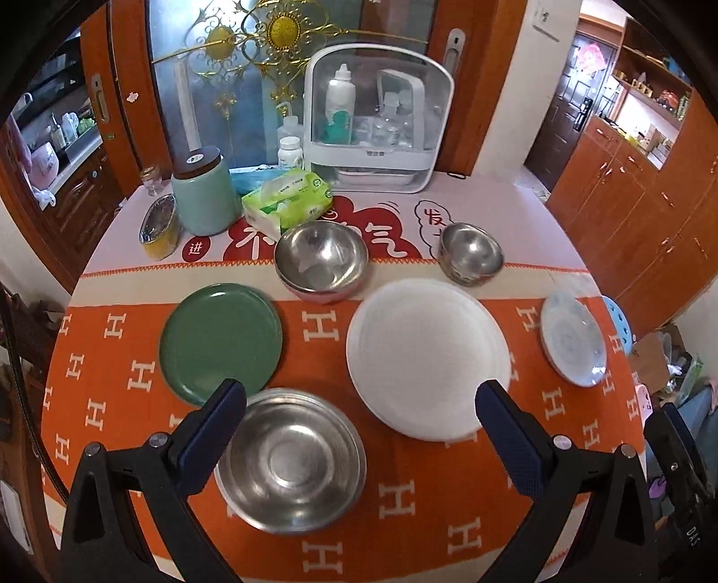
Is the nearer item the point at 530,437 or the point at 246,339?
the point at 530,437

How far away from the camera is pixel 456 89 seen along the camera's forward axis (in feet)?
1.479

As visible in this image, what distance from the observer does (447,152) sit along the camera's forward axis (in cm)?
59.3

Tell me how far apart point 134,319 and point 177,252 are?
0.145 meters

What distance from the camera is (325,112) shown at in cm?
40.1

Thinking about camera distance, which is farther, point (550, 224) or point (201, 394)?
point (550, 224)

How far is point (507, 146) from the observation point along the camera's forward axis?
1.858 ft

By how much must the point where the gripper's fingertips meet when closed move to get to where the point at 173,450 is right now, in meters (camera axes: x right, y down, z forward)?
(-0.055, 0.009, -0.070)

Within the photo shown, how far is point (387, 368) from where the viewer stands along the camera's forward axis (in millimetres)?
340

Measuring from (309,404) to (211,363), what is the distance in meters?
0.149

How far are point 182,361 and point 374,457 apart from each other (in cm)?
27.0

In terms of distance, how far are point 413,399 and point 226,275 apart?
325 mm

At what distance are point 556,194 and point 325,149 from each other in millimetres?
2194

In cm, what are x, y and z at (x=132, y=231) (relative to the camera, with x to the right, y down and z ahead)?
(-48.0, -15.6, 43.1)

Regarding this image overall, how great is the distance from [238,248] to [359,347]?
264mm

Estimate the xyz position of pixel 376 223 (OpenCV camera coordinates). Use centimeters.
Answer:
(3.5, -14.7, 48.7)

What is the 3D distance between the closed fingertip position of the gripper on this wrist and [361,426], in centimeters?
20.0

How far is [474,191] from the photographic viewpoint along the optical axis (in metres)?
0.598

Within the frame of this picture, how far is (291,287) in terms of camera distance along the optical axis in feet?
1.060

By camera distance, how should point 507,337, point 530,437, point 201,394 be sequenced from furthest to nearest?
1. point 507,337
2. point 201,394
3. point 530,437

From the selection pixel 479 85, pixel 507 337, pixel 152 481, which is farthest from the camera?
pixel 479 85

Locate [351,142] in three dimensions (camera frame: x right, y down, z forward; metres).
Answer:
(-0.011, -0.294, 0.443)

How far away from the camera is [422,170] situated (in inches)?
18.99

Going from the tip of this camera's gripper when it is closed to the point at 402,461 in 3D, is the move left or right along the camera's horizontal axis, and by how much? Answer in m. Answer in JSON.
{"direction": "right", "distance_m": 0.052}

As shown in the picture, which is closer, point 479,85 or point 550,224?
point 479,85

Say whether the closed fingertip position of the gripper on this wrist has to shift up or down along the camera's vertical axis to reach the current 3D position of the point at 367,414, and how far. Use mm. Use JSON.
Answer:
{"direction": "down", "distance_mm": 94}

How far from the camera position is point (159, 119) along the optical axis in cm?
40.7
